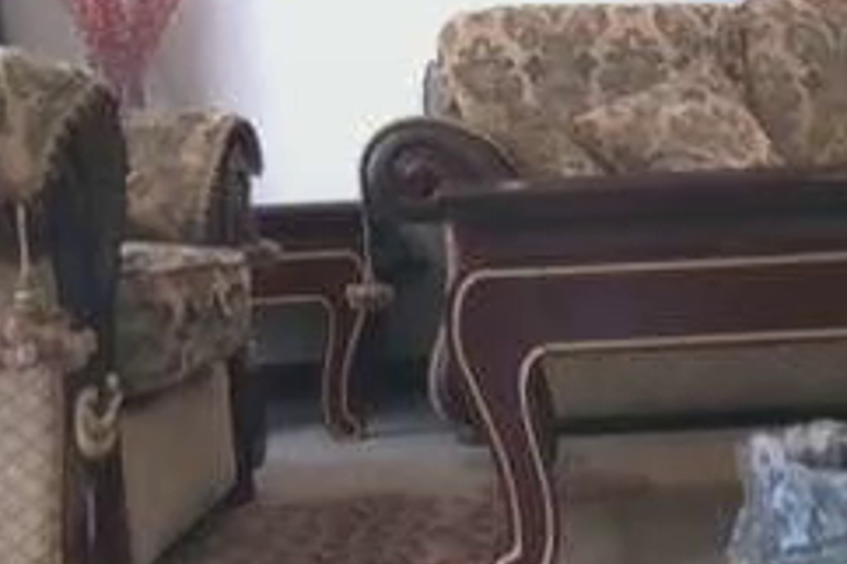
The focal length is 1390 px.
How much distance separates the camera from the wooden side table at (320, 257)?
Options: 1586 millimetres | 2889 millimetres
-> 2889 millimetres
